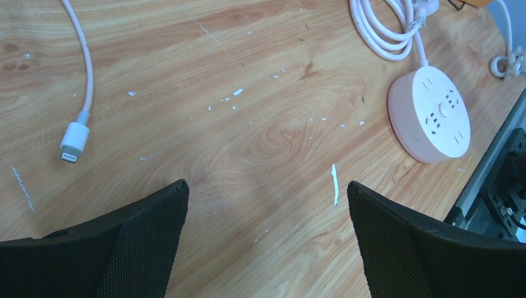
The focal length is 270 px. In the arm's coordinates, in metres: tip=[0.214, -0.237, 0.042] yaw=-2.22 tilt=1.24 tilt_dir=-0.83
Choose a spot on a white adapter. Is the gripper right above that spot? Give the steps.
White adapter: at (428, 112)
Where the gripper would land: (242, 193)
Error right in the picture ~ 0.179 m
Error up in the picture ~ 0.093 m
Picture right, in the arm's axes = (cos(yaw), sin(yaw)) = (cos(-2.22), sin(-2.22)) = (-0.605, -0.797)
Picture up, in the arm's axes = (-sin(yaw), cos(yaw)) = (0.797, -0.605)
Move = error right * picture right + error up * picture up = 0.179 * (-0.605, -0.797) + 0.093 * (0.797, -0.605) = (-0.034, -0.199) m
Target = tip + move = (0.214, -0.237) + (-0.034, -0.199) = (0.180, -0.436) m
Distance to move = sqrt((-0.034)**2 + (-0.199)**2) = 0.202 m
Lined up (within 0.02 m)? 0.202 >= 0.02, so no
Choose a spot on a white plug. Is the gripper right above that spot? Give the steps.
White plug: at (77, 131)
Where the gripper would land: (242, 193)
Error right in the picture ~ -0.094 m
Error up in the picture ~ 0.018 m
Picture right, in the arm's axes = (cos(yaw), sin(yaw)) = (cos(-2.22), sin(-2.22)) = (-0.605, -0.797)
Picture up, in the arm's axes = (-sin(yaw), cos(yaw)) = (0.797, -0.605)
Move = error right * picture right + error up * picture up = -0.094 * (-0.605, -0.797) + 0.018 * (0.797, -0.605) = (0.071, 0.064) m
Target = tip + move = (0.214, -0.237) + (0.071, 0.064) = (0.285, -0.173) m
Distance to move = sqrt(0.071**2 + 0.064**2) = 0.096 m
Lined up (within 0.02 m)? 0.096 >= 0.02, so no
